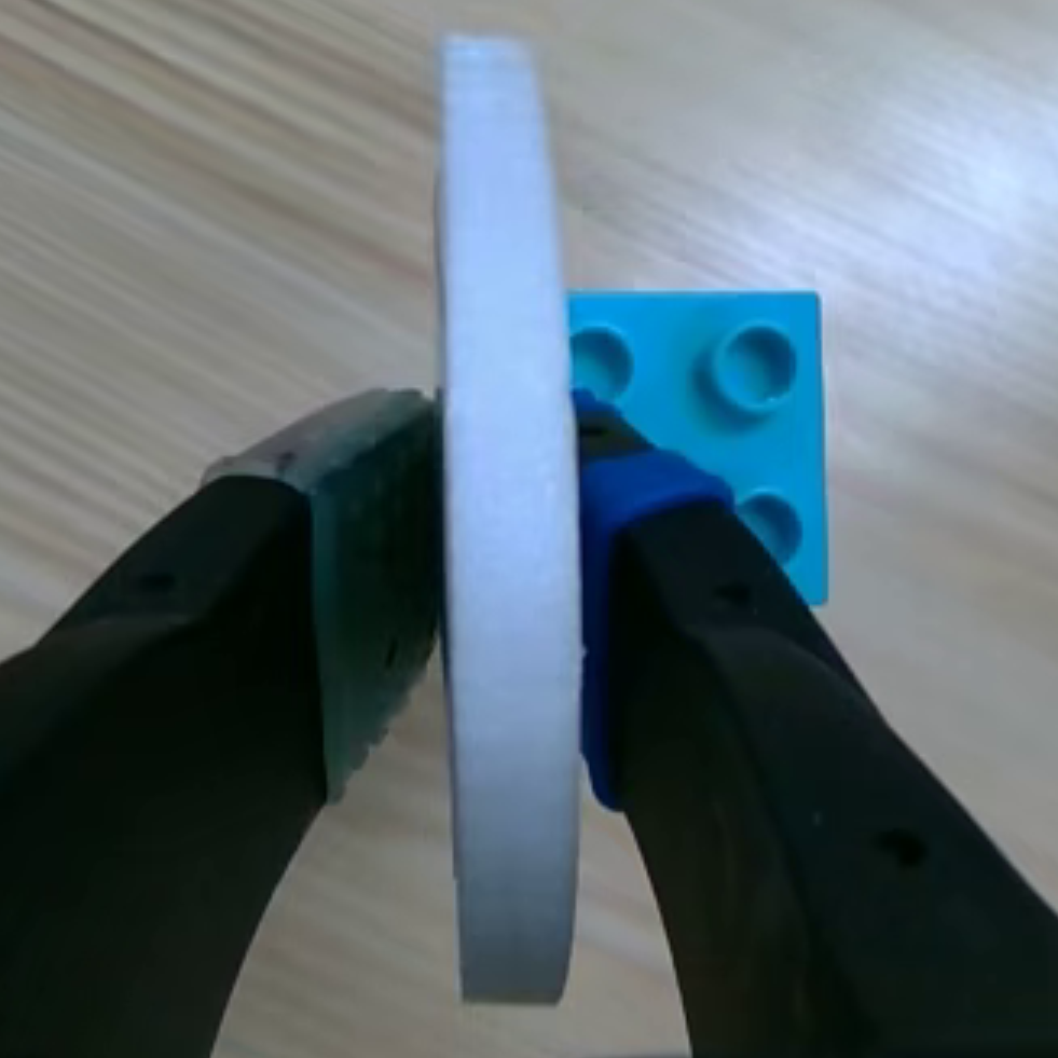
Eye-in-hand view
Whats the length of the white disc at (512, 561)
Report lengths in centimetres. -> 6.9 cm.
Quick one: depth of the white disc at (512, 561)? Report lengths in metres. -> 0.077 m.
